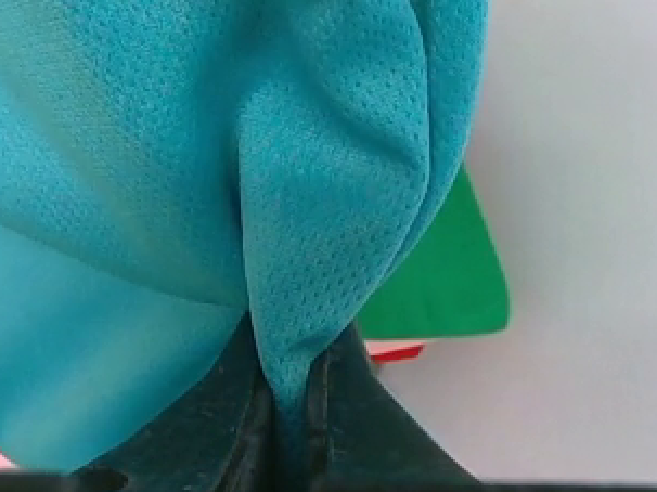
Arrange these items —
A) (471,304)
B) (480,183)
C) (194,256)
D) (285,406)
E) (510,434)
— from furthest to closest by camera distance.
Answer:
(480,183) > (510,434) > (471,304) > (194,256) > (285,406)

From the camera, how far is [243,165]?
116mm

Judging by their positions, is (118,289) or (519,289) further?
(519,289)

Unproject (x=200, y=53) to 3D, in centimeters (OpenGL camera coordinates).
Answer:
(-1.8, 2.6, -11.6)

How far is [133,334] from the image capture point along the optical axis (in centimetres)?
14.9

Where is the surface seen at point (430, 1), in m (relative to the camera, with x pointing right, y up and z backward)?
(0.013, 0.030, -0.104)

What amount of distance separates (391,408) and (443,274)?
37.4 centimetres

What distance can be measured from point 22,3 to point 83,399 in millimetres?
73

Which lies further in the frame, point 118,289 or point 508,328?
point 508,328

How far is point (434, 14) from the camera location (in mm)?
104

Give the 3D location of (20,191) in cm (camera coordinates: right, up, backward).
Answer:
(-4.9, 0.9, -13.4)

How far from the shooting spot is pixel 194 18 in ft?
0.38

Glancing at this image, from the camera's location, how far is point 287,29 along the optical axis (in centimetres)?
11.2

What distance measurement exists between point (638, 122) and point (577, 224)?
0.07 m

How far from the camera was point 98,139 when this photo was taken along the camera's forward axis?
12.3 cm

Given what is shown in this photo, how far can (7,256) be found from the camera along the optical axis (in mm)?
156

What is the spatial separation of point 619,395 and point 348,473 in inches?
16.26

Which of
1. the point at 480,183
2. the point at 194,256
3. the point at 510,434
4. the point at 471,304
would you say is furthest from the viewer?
the point at 480,183

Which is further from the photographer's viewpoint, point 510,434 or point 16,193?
point 510,434

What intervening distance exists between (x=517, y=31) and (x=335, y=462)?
50.1 cm

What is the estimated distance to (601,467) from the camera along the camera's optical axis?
459 millimetres

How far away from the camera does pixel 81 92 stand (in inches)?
4.75

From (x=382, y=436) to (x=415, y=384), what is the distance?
0.49m
